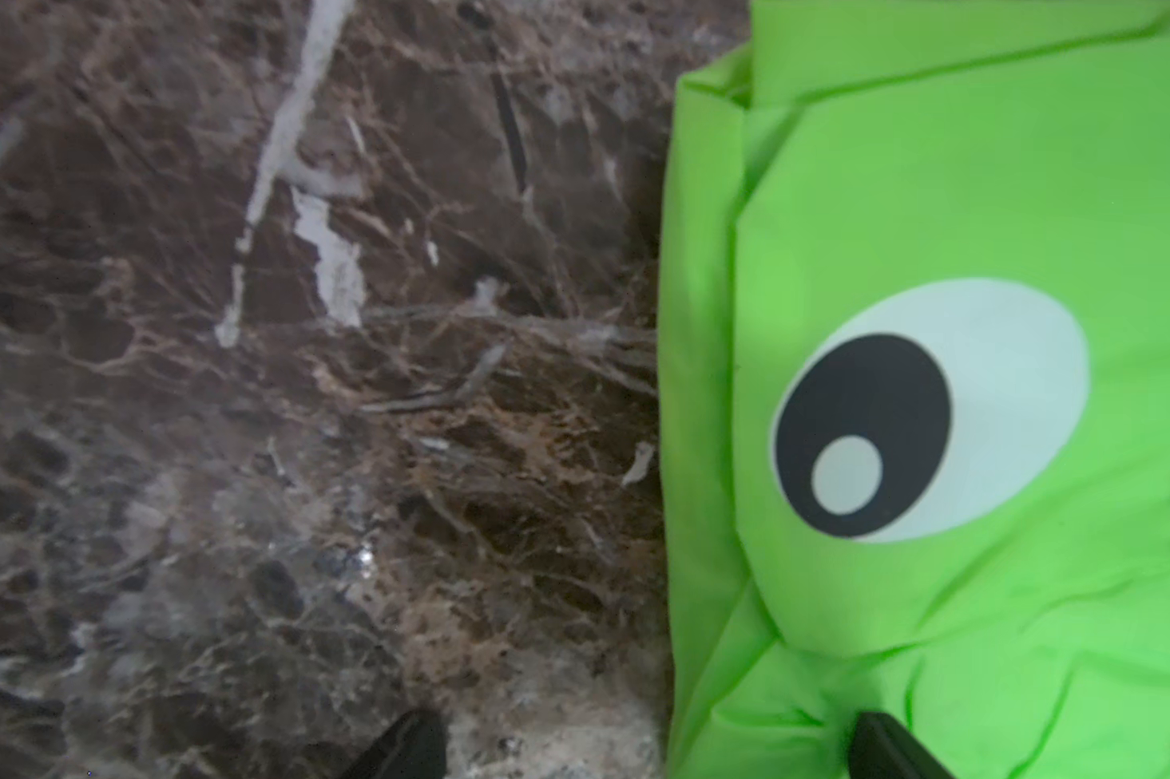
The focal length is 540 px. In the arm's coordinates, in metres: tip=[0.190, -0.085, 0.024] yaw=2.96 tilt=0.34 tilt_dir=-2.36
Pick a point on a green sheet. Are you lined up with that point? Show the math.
Green sheet: pixel (1043, 310)
Spot straight below the gripper: (634, 683)
Offset right in the picture ≈ 0.058 m
Offset up in the picture ≈ 0.070 m
Picture right, in the arm's axes = (cos(yaw), sin(yaw)) = (cos(2.96), sin(2.96)) = (-0.984, 0.181)
Picture up, in the arm's axes = (-sin(yaw), cos(yaw)) = (-0.181, -0.984)
Move = offset right · picture right + offset up · picture up = 0.058 · (-0.984, 0.181) + 0.070 · (-0.181, -0.984) = (-0.070, -0.058) m
New position = tip + move = (0.190, -0.085) + (-0.070, -0.058) = (0.120, -0.143) m
Length of the move = √((-0.070)² + (-0.058)²) = 0.091 m
Lined up (within 0.02 m)? 0.091 ≥ 0.02, so no
